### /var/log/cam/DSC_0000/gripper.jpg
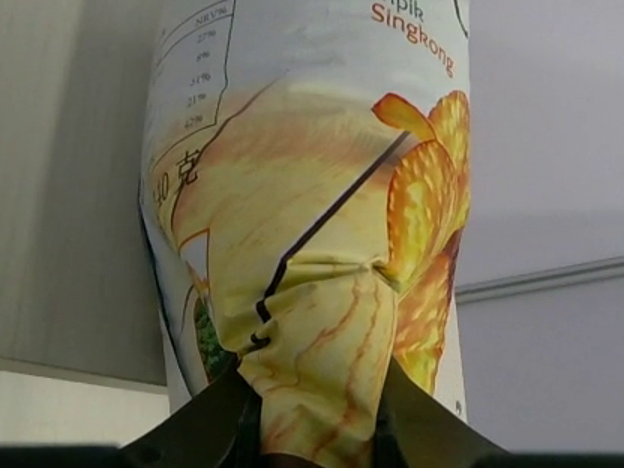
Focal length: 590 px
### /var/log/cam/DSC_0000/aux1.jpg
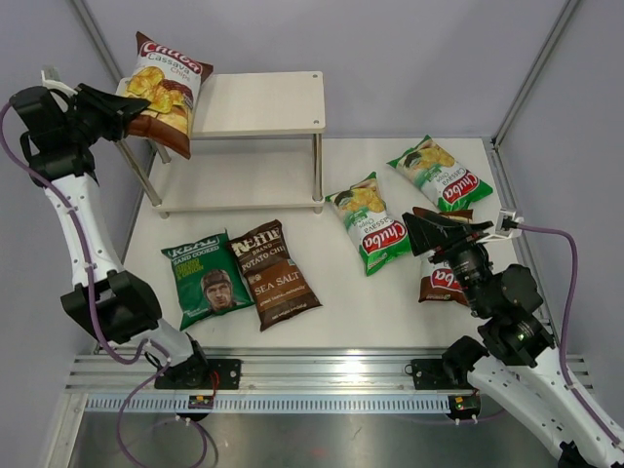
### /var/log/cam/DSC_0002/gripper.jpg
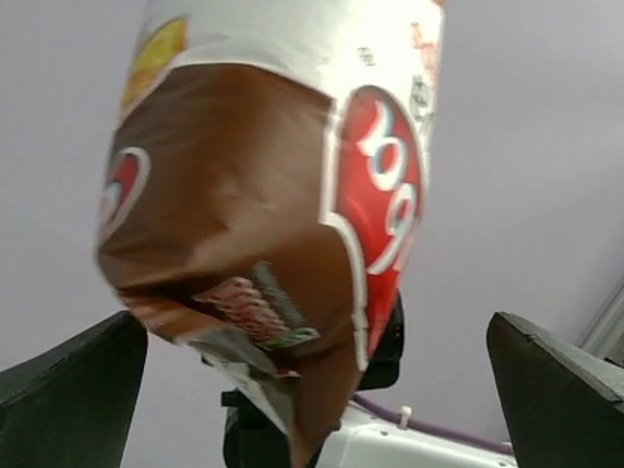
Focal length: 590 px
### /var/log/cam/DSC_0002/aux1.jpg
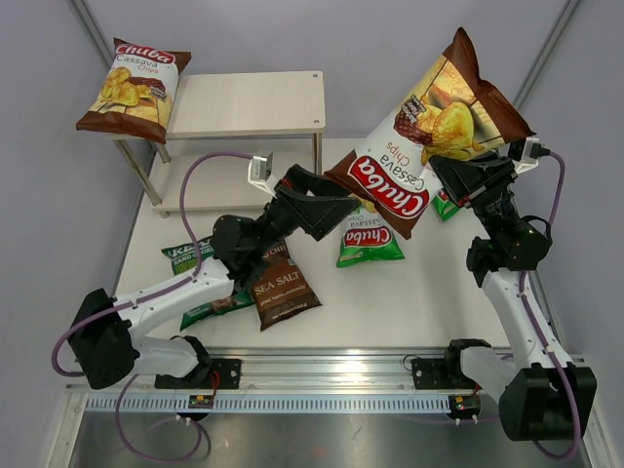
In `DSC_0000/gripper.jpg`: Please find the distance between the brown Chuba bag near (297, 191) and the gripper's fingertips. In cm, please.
4.5 cm.
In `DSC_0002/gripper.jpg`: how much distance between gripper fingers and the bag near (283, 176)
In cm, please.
4.6 cm.
